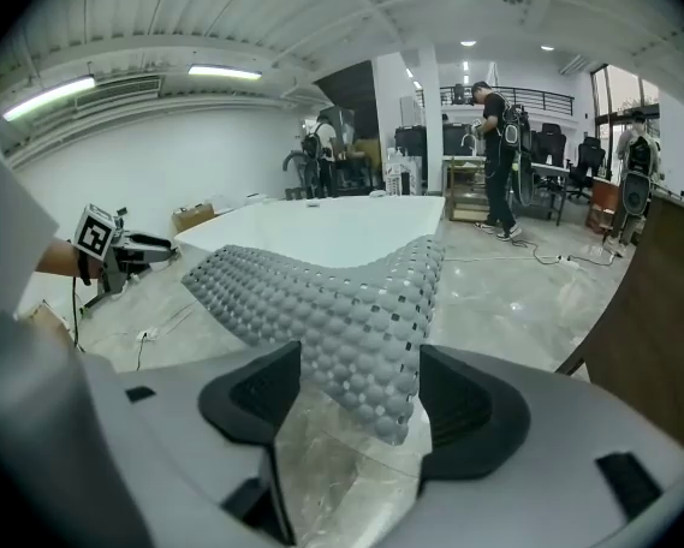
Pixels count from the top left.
Question: distance from camera to the spot at pixel (x=191, y=239)?
1: 0.50m 2: 1.02m
Answer: 2

Question: If I'm looking through this camera, how far away is the spot at pixel (x=232, y=233)?
1: 2.13m 2: 1.26m
Answer: 2

Question: How much distance lies between the spot at pixel (x=191, y=239) and the spot at pixel (x=244, y=189), point to point?
1: 1.96m 2: 3.17m
Answer: 2

Question: i need the depth for the spot at pixel (x=269, y=121)
1: 3.37m 2: 4.78m 3: 2.38m
Answer: 1

Question: The spot at pixel (x=198, y=178) — depth?
1: 0.60m 2: 2.73m 3: 1.28m 4: 0.28m
Answer: 2

Question: need distance the spot at pixel (x=232, y=233) to the spot at pixel (x=457, y=202)
1: 1.29m 2: 5.01m 3: 9.87m 4: 2.54m
Answer: 4

Question: When you look at this picture and think about how far things are from the camera, which would you say is nearer, the spot at pixel (x=244, y=189) or the spot at pixel (x=457, y=202)?
1: the spot at pixel (x=244, y=189) 2: the spot at pixel (x=457, y=202)
Answer: 2

Question: what's the real distance the spot at pixel (x=352, y=115) to the spot at pixel (x=198, y=178)
1: 1.59m 2: 3.28m 3: 4.70m 4: 2.28m
Answer: 2

